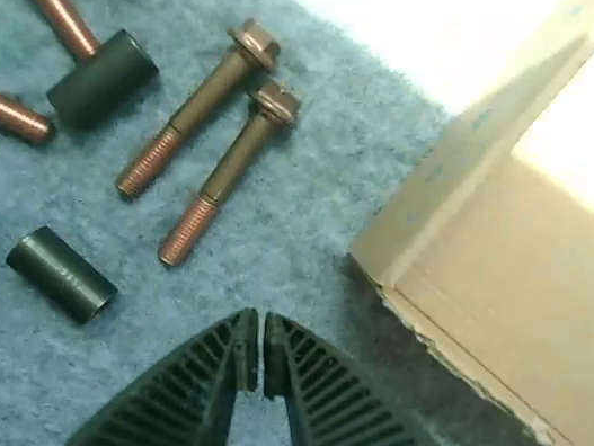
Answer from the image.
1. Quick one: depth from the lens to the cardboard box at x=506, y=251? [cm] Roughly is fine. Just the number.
20
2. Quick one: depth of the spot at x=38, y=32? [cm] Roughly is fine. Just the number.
18
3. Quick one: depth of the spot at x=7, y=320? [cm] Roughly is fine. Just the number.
19
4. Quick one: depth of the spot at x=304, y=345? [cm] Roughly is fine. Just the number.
11
